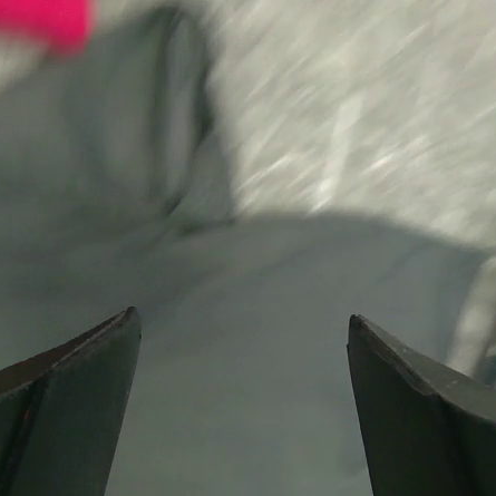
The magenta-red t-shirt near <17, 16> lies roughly 0.179 m from the fingertips.
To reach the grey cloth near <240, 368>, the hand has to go left.
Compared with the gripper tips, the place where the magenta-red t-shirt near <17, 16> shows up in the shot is higher.
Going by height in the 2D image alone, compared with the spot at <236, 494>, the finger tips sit higher.
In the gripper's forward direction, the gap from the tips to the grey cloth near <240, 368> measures 0.087 m.
